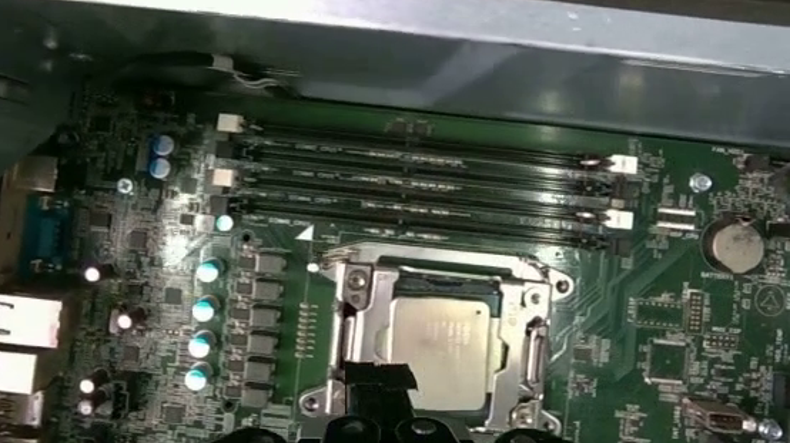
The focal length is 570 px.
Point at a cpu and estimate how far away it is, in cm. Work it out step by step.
Pixel: (448, 336)
Edges: (390, 354), (488, 354)
Size in the image = 488 − 390 = 98 px
Actual size ≈ 3.8 cm
Depth = focal length × actual size / size in the image = 570 × 3.8 / 98 = 22.1 cm
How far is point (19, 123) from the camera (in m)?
0.16
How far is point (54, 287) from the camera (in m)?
0.21
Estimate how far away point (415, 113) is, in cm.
22.4
